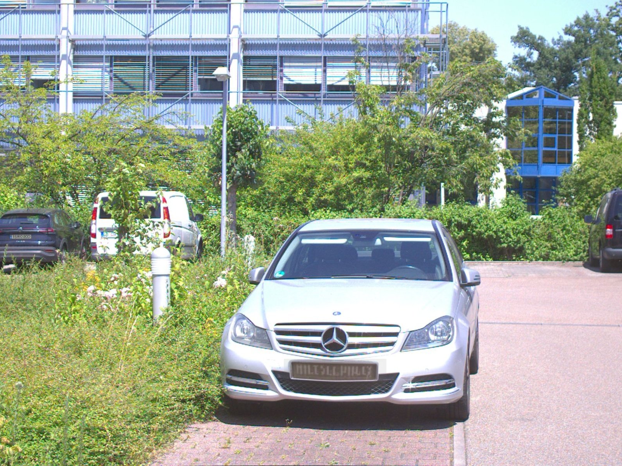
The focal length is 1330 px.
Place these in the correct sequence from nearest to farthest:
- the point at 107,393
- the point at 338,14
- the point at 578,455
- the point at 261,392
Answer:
the point at 107,393, the point at 578,455, the point at 261,392, the point at 338,14

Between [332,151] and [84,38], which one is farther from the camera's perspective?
[84,38]

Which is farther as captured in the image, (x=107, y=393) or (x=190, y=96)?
(x=190, y=96)

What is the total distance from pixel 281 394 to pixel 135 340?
5.08ft

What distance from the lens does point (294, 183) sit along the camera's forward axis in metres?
35.6

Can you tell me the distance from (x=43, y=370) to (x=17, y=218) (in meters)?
22.9

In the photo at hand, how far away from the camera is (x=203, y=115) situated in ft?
125

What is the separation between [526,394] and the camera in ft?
36.3

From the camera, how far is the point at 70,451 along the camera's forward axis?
271 inches

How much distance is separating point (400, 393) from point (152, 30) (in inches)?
1522

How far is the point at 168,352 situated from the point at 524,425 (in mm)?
2609

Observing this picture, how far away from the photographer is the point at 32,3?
151 ft

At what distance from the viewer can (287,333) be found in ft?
30.1

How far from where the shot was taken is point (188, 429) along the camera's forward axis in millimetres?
9009

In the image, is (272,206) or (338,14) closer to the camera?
(272,206)

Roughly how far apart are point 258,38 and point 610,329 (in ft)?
97.3

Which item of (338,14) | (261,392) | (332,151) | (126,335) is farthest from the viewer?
(338,14)

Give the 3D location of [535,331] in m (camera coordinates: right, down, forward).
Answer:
(2.82, 1.23, 16.79)

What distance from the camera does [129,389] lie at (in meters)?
8.46

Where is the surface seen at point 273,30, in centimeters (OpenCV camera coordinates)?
(-127, -693, 4581)

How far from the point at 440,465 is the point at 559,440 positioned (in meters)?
1.31

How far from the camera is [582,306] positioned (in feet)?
70.1

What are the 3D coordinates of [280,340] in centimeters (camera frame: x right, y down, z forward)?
(-21, 74, 916)
